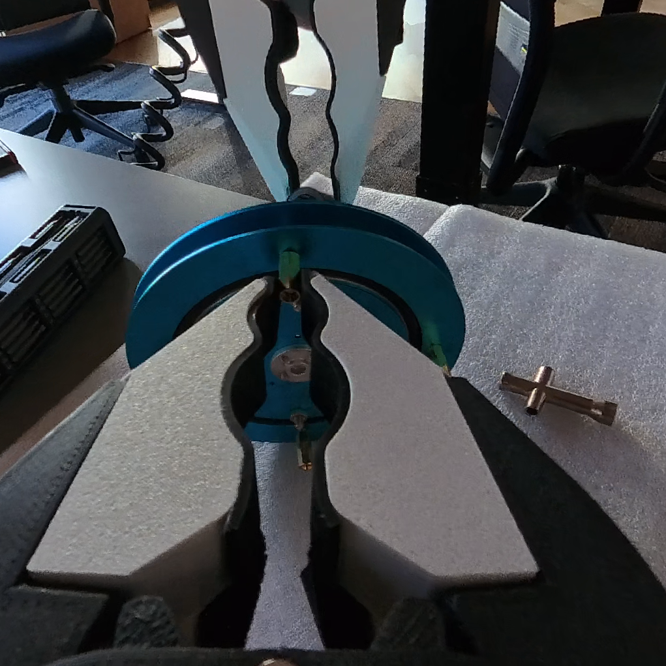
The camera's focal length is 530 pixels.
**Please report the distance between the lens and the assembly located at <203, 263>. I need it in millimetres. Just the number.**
152

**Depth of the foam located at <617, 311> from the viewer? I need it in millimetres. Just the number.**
275

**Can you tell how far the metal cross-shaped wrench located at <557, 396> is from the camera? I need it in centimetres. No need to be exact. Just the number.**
23

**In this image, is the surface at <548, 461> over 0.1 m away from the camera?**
no

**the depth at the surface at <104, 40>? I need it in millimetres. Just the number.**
1692

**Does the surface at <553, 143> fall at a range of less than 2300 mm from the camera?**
yes

